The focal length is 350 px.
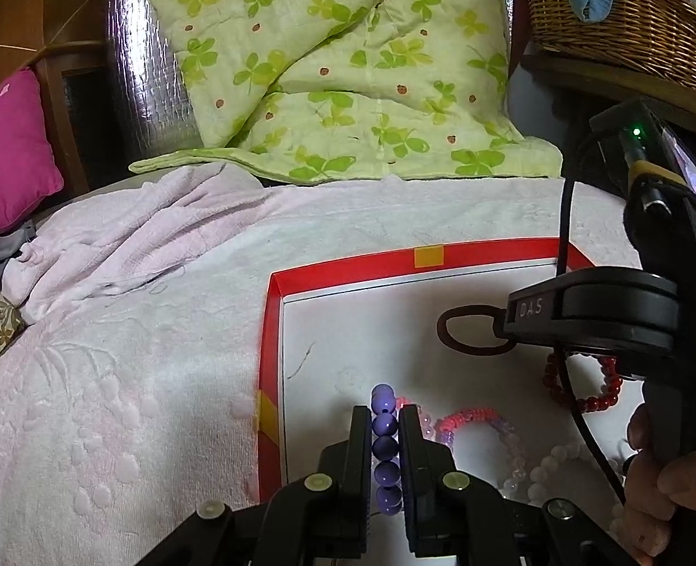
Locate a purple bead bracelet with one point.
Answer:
(384, 447)

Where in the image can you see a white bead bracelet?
(548, 464)

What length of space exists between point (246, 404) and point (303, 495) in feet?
0.500

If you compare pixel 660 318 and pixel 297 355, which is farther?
pixel 297 355

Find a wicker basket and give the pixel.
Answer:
(626, 10)

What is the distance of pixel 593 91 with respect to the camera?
512 millimetres

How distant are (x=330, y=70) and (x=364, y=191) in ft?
1.150

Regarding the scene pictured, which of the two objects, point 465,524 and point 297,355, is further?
point 297,355

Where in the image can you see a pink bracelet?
(470, 422)

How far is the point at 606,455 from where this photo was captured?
0.138 metres

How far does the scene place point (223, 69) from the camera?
608mm

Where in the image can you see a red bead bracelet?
(584, 391)

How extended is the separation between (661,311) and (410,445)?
0.079 metres

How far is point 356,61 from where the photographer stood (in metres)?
0.627

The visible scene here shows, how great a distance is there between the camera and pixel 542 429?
0.524 ft

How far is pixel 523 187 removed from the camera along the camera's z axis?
48.1 centimetres

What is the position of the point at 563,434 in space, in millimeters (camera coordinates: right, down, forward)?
(123, 84, 154)

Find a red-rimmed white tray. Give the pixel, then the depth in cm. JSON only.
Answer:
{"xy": [271, 346], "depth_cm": 21.5}

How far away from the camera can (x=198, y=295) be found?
322mm

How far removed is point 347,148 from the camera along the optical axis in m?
0.582

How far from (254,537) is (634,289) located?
4.30 inches

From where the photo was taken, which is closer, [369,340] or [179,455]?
[179,455]

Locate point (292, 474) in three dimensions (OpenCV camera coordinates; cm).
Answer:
(-3.1, 10.0, 16.0)
